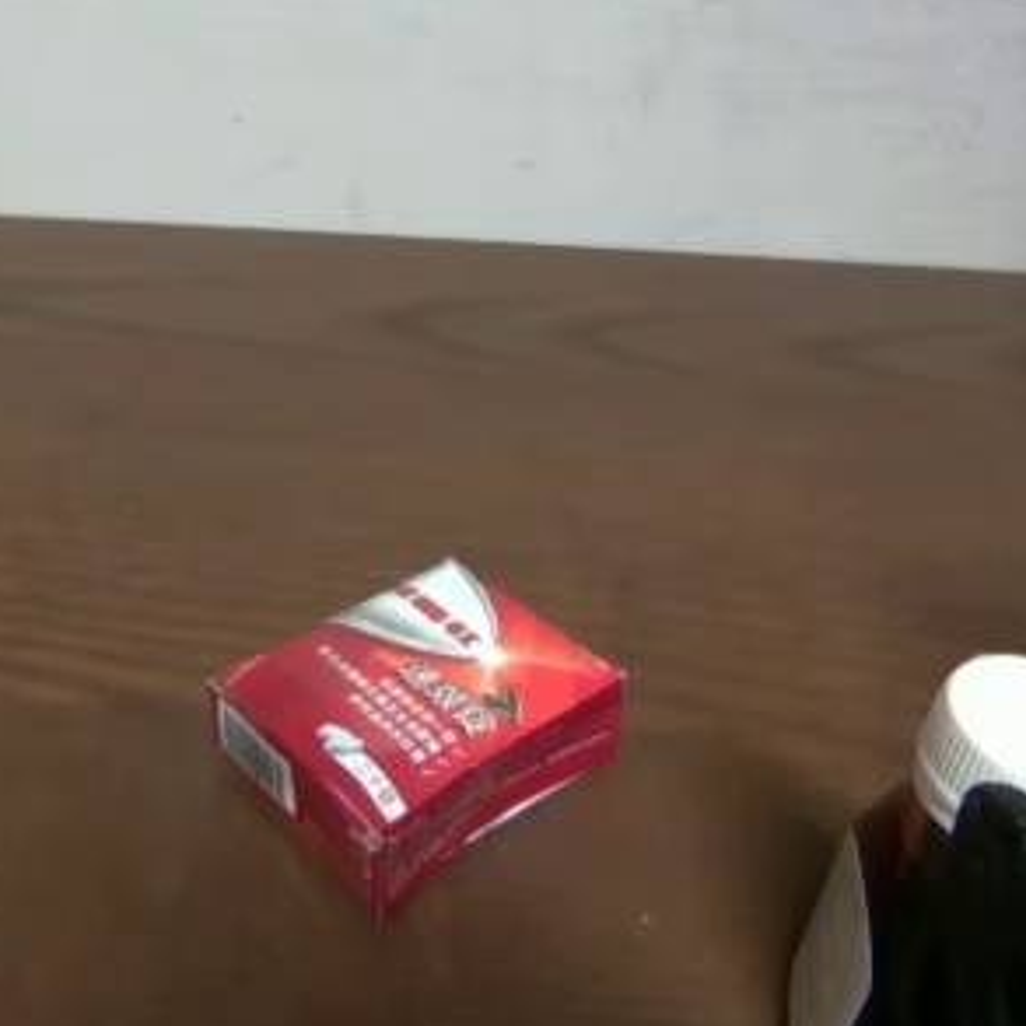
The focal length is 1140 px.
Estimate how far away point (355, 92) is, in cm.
59.9
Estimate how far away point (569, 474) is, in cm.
43.7
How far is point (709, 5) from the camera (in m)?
0.56
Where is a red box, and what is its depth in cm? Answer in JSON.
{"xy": [418, 719], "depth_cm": 28.0}
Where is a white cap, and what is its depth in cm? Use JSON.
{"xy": [1024, 730], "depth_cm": 18.4}
